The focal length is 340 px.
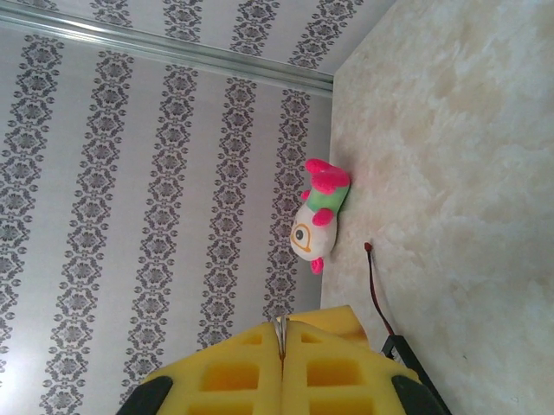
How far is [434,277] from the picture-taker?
1.284 feet

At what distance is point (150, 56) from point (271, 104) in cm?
28.2

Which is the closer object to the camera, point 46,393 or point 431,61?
point 431,61

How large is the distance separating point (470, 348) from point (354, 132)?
42.1 cm

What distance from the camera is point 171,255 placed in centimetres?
70.4

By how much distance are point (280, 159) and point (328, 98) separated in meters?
0.205

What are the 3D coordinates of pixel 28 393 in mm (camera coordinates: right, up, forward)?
(-450, -330, 609)

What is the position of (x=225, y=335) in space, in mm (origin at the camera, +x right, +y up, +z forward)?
(-109, -261, 715)

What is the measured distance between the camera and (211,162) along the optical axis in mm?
748

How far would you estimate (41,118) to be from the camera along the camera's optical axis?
0.663 metres

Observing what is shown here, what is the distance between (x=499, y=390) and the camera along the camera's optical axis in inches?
11.68

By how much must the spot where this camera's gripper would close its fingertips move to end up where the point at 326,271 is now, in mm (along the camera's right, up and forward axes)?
(100, -88, 599)

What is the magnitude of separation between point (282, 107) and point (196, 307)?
0.491 metres

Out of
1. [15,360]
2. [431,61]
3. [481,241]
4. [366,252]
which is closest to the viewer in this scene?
[481,241]

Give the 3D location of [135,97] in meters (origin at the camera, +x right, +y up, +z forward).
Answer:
(-0.300, 0.242, 0.717)

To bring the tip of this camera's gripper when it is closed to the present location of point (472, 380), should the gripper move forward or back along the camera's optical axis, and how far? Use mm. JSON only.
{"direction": "forward", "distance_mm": 232}

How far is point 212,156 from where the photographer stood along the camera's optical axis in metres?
0.749

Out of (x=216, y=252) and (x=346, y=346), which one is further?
(x=216, y=252)

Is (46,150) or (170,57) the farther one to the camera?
(170,57)

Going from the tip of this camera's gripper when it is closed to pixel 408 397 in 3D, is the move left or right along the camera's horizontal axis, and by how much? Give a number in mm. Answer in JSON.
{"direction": "right", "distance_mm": 22}

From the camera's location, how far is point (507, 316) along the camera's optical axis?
0.297 metres

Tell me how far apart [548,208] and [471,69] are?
183mm

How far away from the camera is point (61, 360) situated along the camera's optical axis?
0.629 metres

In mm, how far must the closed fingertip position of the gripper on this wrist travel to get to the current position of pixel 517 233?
295

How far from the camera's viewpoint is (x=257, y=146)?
780 millimetres

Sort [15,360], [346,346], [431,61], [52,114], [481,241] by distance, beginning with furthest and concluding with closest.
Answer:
[52,114] > [15,360] > [431,61] > [481,241] > [346,346]

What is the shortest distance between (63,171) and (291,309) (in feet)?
1.805
